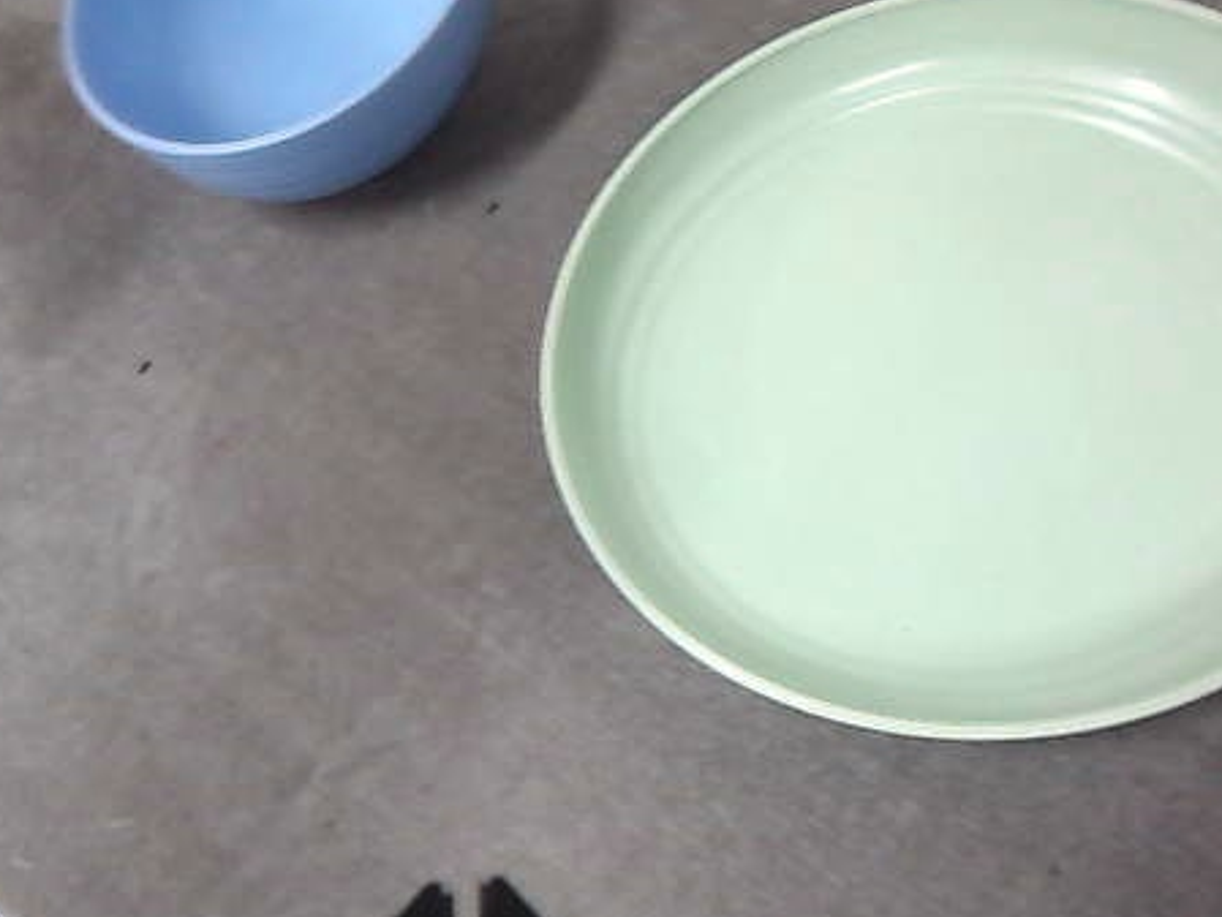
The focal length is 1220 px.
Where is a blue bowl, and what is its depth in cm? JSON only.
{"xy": [278, 74], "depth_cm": 41.4}
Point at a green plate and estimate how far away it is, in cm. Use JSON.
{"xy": [943, 349], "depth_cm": 31.5}
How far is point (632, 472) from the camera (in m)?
0.323
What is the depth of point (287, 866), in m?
0.324
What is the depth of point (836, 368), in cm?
32.2
